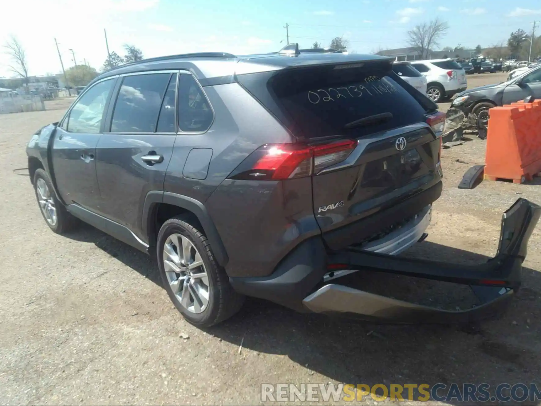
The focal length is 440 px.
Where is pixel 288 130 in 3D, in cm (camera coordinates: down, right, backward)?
(-41, 10, -245)

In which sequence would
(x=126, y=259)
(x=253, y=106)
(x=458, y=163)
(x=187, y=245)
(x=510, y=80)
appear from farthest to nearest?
(x=510, y=80) → (x=458, y=163) → (x=126, y=259) → (x=187, y=245) → (x=253, y=106)

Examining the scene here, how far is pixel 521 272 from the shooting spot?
3.46 meters

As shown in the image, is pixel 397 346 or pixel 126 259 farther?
pixel 126 259

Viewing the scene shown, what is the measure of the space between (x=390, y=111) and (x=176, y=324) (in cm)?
223

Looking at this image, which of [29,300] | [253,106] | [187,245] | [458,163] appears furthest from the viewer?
[458,163]

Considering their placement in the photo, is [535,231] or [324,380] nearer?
[324,380]

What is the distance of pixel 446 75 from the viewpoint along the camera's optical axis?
1693 centimetres

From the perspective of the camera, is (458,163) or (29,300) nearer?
(29,300)

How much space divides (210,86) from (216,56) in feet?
1.06

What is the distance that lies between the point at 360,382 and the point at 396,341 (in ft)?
1.59

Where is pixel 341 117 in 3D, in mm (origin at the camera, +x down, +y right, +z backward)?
(-523, 437, -2663)

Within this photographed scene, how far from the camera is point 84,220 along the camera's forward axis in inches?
176

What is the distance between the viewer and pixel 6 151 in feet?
43.7

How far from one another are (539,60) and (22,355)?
66186mm

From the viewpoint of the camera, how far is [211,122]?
9.28 feet

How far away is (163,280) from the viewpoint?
346 cm

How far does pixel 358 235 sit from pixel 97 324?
7.12 ft

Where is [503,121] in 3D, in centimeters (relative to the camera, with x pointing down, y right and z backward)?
(-111, 319, -595)

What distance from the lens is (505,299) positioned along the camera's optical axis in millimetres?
2848

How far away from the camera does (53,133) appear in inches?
193

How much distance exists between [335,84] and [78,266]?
326 cm

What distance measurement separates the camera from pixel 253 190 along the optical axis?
2.51 meters
